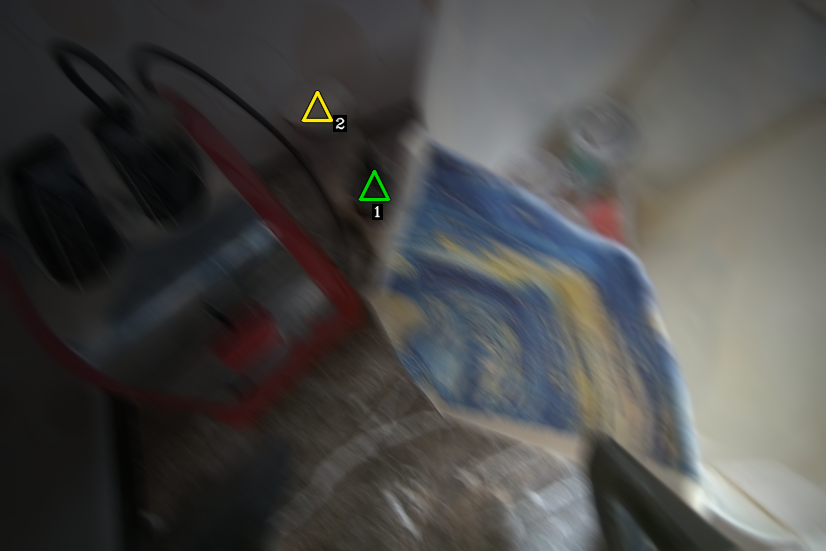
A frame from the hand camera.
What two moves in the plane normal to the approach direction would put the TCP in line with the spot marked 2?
12.0 cm to the left and 9.0 cm up
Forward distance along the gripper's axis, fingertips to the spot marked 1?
~24.5 cm
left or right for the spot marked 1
left
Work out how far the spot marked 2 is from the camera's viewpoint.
~30.9 cm
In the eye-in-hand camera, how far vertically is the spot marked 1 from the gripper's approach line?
2.4 cm up
